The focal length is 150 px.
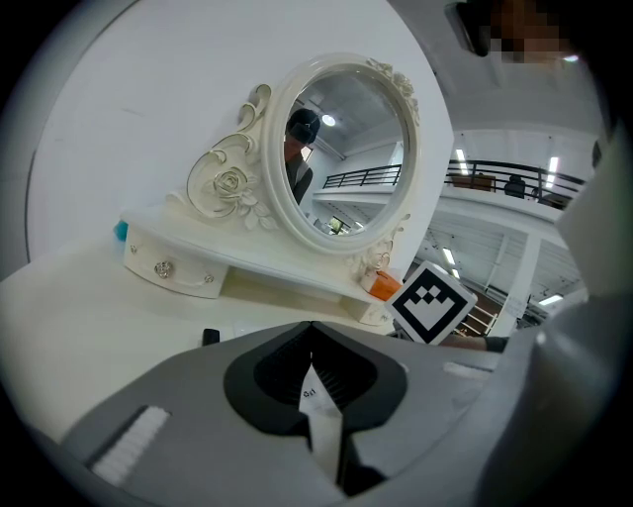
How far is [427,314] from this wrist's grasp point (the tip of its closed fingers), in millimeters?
97

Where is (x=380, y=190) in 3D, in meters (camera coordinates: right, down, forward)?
(1.712, -1.530, 3.362)

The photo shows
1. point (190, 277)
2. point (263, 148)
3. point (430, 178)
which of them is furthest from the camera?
point (430, 178)

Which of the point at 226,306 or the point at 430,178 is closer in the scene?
the point at 226,306

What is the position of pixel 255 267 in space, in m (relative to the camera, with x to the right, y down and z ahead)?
(-0.086, 0.025, 0.223)

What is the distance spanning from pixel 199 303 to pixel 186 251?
0.09 metres

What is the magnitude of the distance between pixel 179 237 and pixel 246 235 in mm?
163

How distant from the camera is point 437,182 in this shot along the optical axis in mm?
638

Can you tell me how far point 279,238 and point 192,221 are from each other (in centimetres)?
19.5

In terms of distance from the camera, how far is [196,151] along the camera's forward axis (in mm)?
224

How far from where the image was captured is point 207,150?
227 millimetres

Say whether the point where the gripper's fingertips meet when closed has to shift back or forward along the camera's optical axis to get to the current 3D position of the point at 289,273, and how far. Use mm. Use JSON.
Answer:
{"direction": "forward", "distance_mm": 153}

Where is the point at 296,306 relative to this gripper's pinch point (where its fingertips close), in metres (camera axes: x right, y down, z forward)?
(-0.045, 0.078, 0.238)

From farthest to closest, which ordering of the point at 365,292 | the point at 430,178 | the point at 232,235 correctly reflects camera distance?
the point at 430,178, the point at 365,292, the point at 232,235

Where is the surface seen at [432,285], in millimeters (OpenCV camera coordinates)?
(113, 31, 115)

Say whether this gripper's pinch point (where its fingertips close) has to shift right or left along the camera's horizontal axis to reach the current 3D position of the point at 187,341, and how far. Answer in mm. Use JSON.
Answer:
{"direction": "left", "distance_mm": 154}

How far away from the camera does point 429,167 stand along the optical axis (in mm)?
549

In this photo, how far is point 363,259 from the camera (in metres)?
0.49

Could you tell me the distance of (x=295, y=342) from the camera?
8.3cm

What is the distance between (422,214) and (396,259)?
0.946 ft

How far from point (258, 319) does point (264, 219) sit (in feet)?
0.69

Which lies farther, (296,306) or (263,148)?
(296,306)

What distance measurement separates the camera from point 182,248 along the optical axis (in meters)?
0.16

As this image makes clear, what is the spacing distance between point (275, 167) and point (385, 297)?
0.46 meters

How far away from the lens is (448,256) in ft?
11.14

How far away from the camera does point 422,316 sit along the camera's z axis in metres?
0.11
